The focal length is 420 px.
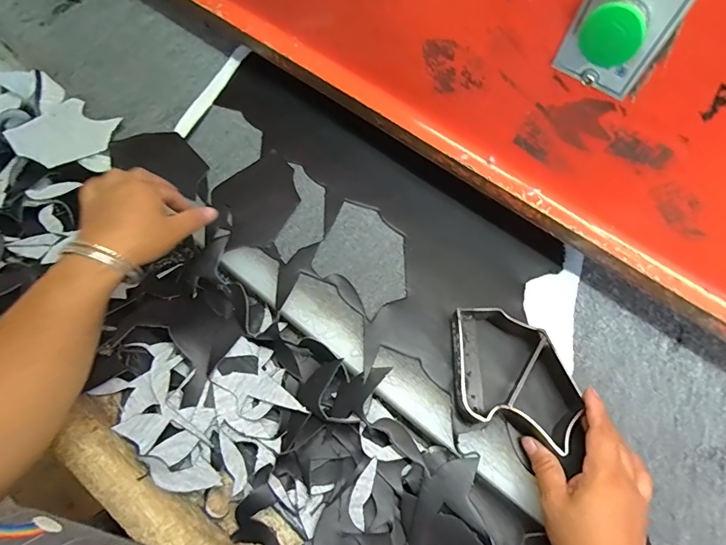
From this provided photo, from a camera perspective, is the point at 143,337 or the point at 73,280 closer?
the point at 73,280

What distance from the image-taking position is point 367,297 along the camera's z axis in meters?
0.462

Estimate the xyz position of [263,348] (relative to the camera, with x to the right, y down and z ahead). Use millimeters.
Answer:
(-108, 83, 459)

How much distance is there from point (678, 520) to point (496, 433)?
0.170 m

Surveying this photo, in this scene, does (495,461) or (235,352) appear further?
(235,352)

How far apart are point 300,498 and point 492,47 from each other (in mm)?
436

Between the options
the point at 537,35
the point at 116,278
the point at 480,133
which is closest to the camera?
the point at 537,35

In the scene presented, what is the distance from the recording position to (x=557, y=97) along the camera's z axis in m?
0.353

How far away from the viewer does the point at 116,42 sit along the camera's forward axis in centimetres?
60.1

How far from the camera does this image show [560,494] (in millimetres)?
346

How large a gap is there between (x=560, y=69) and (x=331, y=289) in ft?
0.963

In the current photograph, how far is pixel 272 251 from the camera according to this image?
0.483 m

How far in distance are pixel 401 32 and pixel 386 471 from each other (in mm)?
423

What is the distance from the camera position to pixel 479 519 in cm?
37.0

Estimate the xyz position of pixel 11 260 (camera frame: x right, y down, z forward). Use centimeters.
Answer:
(-38.8, -1.3, 46.4)

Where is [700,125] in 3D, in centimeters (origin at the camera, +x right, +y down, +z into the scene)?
(24.1, -10.5, 30.0)

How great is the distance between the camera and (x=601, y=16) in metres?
0.269

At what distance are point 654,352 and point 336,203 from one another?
0.386m

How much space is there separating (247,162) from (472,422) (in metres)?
0.400

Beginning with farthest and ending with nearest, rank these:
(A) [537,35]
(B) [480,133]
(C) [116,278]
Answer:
(B) [480,133]
(C) [116,278]
(A) [537,35]

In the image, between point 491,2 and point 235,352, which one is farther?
point 235,352

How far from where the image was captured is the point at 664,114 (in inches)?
12.22

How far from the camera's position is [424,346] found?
1.444 ft
